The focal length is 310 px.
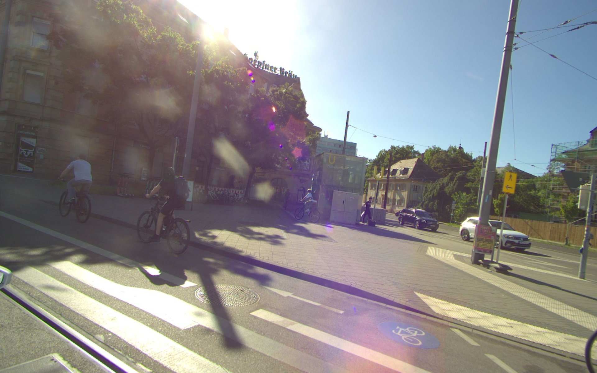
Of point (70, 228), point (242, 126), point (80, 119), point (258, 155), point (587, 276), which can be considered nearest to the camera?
point (70, 228)

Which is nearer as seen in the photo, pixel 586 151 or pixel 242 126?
pixel 242 126

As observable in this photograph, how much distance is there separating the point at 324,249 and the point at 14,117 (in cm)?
2416

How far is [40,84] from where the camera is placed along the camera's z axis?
21.3 m

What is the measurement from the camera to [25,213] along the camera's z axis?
881cm

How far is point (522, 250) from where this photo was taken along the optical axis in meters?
18.4

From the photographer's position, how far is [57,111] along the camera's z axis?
21597 mm

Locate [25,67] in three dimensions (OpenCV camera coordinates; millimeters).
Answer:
(-18601, -8287, 20794)

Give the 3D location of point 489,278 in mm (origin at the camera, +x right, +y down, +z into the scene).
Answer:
(4912, 2097, 7942)

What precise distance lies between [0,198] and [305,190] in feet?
136

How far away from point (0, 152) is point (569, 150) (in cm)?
5746

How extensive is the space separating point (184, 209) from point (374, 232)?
417 inches

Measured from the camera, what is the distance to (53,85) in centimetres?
2126

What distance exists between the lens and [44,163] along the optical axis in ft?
70.0

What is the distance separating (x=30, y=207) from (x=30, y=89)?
1668 centimetres

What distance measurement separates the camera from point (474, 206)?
48149 millimetres

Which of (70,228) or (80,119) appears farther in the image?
(80,119)

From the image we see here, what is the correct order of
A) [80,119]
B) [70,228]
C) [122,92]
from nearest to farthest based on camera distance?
[70,228] < [122,92] < [80,119]

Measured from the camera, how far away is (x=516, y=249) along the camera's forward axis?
1884cm

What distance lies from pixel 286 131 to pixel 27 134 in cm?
1899

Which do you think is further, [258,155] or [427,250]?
[258,155]

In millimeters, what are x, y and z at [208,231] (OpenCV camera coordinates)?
(-2710, 1031, 9099)

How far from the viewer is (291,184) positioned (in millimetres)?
49520
